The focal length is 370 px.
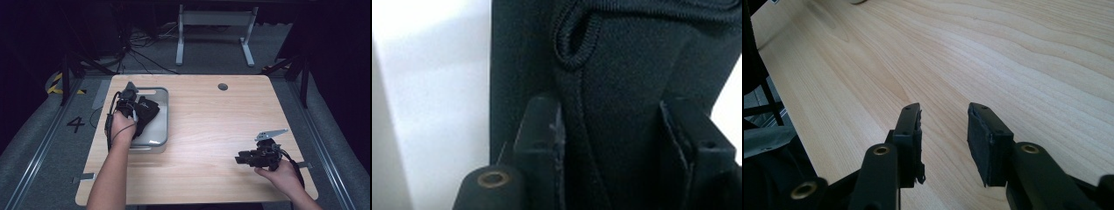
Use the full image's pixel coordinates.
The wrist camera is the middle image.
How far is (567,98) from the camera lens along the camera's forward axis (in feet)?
0.296

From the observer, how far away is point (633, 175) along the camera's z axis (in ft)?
0.301

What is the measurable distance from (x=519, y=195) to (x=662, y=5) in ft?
0.183

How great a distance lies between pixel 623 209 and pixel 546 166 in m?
0.029

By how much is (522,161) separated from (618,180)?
0.029 metres

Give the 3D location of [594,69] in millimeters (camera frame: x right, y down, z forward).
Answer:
(9, -8, 88)

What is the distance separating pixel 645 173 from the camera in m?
0.092

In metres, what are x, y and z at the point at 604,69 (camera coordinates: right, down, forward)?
(0.012, -0.008, 0.088)

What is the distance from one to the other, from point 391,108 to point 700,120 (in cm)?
11.3

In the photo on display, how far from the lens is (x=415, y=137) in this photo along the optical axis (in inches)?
5.73

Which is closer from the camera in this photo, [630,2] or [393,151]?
[630,2]

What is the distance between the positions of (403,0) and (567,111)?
0.092 m

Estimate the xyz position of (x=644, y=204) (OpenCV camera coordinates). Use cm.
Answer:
(2.3, 2.5, 9.2)

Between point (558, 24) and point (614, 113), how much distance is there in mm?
25

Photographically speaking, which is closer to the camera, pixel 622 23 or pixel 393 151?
pixel 622 23

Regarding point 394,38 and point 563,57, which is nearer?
point 563,57

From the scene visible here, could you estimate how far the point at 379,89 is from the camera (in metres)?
0.144

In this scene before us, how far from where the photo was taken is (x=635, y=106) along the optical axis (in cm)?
9.0

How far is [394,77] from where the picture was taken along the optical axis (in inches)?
5.71

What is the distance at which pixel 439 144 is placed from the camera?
147 millimetres

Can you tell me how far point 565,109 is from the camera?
91mm
